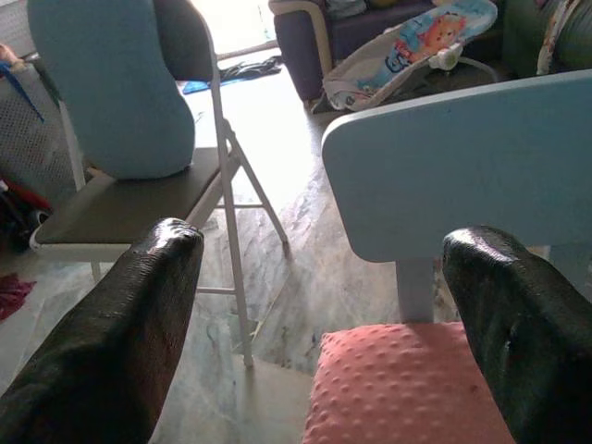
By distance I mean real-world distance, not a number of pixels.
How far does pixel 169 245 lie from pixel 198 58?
0.788 metres

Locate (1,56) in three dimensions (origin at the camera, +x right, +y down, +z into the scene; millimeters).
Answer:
(-1131, -622, 1423)

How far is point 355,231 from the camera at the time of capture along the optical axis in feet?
1.478

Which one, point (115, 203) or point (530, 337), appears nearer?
point (530, 337)

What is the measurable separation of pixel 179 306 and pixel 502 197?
41.4cm

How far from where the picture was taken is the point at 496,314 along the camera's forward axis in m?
0.076

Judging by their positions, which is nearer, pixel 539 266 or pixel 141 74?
pixel 539 266

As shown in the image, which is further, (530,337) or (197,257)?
(197,257)

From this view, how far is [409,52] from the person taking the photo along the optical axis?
1512 millimetres

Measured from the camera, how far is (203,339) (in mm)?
995

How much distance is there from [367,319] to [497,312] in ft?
2.994

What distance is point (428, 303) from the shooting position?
509mm

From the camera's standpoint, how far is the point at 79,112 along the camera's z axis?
0.814 m

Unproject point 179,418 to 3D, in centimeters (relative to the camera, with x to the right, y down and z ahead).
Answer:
(-28.0, 45.5, 86.9)

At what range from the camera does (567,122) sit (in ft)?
1.192

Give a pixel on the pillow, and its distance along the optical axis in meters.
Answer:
(398,389), 0.437 meters

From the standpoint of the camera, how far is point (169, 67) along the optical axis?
0.788m

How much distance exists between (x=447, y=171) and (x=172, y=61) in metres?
0.635
